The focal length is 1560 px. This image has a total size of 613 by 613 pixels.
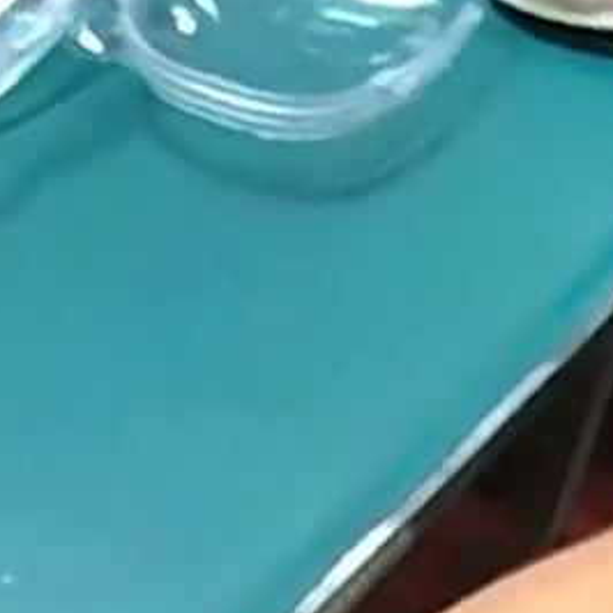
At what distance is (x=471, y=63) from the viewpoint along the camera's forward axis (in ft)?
1.982

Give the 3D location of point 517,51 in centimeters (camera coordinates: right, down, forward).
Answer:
(8.4, -10.1, 61.4)

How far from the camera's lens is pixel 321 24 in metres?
0.598

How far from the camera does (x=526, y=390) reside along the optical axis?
19.57 inches

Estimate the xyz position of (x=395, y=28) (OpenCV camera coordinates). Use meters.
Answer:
(0.034, -0.107, 0.595)

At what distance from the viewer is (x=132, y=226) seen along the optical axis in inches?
20.64

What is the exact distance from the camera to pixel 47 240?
518mm

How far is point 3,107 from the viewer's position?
546mm

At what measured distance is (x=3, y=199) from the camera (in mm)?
528

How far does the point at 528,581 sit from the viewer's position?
31.0cm

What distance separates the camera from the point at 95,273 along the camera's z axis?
0.513 m

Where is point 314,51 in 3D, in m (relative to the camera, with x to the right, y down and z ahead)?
(0.003, -0.099, 0.603)
